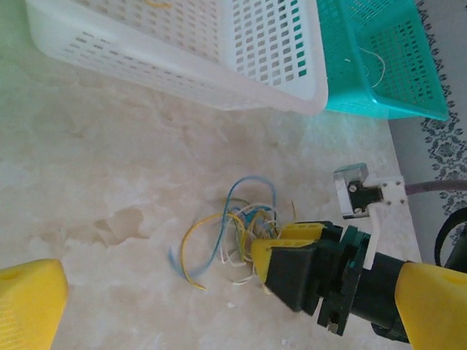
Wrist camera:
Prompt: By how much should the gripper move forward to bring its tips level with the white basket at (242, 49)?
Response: ~0.313 meters

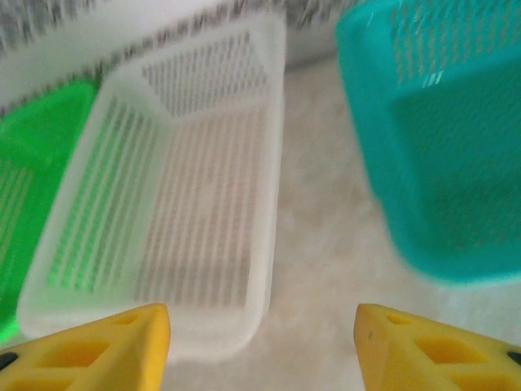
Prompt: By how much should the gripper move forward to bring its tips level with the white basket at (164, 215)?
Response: ~0.298 meters

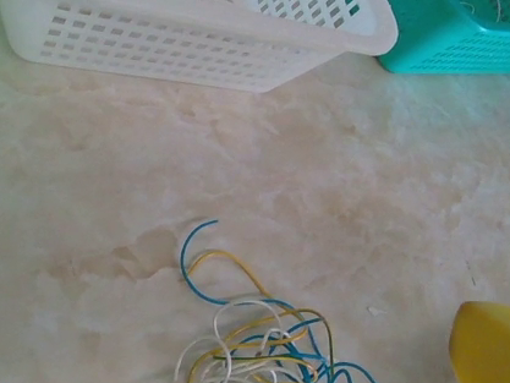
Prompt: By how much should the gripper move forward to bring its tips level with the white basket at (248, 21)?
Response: ~0.182 meters

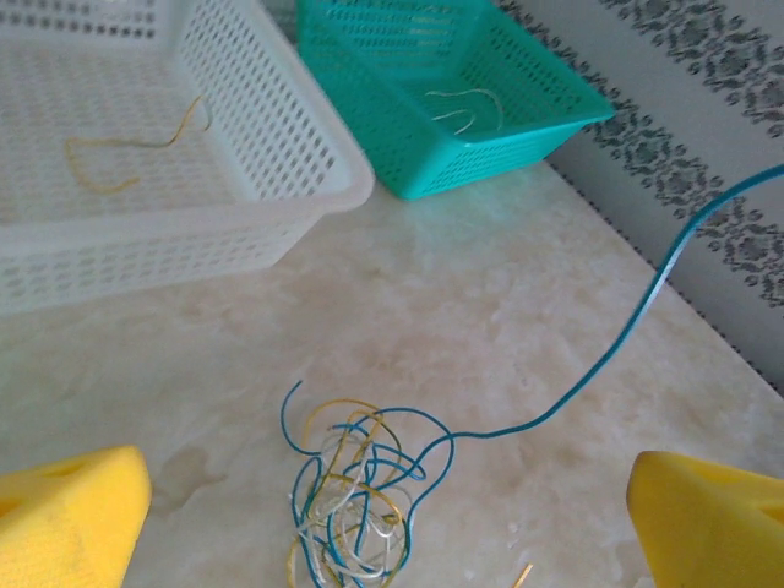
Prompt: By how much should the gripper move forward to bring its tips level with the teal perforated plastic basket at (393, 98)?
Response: ~0.363 meters

